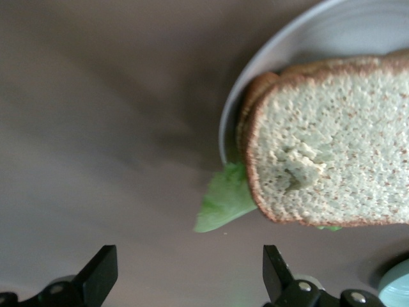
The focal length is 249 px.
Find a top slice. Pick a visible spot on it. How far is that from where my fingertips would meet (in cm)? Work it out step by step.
Where the fingertips would meet: at (190, 250), depth ≈ 16.4 cm
Top slice: at (326, 160), depth ≈ 16.3 cm
Ahead = object depth - fingertip depth = 16.3 - 16.4 = -0.1 cm
Right of the fingertips ≈ 8.9 cm
Down from the fingertips ≈ -6.0 cm
Straight-line distance = √(ahead² + right² + down²) = √((-0.1)² + 8.9² + (-6.0)²) = 10.7 cm
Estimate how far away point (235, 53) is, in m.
0.172
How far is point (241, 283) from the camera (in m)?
0.422
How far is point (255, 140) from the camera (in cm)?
16.0
